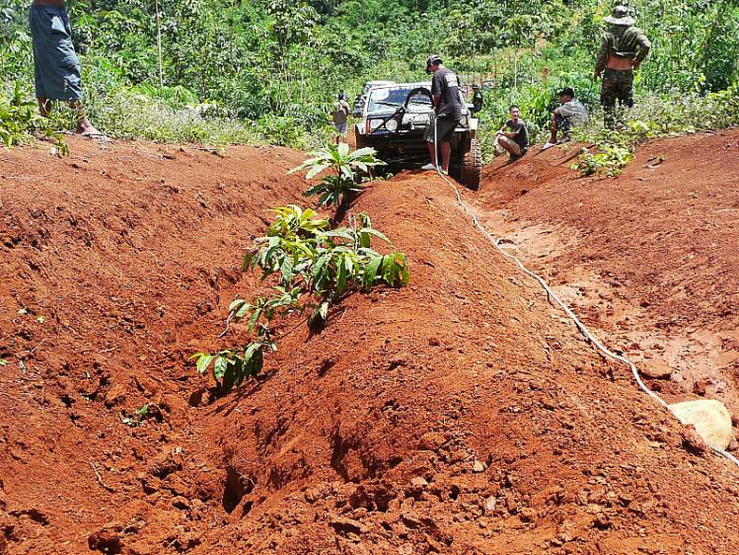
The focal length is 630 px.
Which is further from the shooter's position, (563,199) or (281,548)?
(563,199)

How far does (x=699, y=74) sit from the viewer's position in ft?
38.8

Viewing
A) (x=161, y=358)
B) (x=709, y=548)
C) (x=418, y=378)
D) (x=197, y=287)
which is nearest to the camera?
(x=709, y=548)

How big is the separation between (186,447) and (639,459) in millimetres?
2125

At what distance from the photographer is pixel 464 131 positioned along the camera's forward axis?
9061 millimetres

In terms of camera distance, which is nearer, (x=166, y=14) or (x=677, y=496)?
(x=677, y=496)

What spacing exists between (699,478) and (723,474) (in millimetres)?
172

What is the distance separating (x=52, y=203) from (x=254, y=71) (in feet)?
52.1

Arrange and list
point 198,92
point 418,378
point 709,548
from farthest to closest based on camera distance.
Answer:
point 198,92 → point 418,378 → point 709,548

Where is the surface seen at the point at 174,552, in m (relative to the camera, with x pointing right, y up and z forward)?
(-0.75, -1.05, 2.44)

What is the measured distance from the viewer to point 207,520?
2715 mm

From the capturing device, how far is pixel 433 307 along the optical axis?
360 cm

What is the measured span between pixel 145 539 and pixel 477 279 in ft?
9.00

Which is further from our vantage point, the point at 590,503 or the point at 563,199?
the point at 563,199

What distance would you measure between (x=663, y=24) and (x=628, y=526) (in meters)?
14.4

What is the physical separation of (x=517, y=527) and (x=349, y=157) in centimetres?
481

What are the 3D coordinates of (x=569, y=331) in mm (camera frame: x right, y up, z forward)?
(1296, -348, 4108)

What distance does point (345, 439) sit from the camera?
2631mm

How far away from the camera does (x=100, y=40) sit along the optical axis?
71.2 feet

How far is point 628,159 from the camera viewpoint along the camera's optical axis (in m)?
8.09

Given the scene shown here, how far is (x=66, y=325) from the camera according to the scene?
3.65 metres

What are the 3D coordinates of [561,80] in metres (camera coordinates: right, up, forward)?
(4.41, 4.51, 14.54)

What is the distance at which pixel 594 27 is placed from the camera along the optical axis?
1712cm
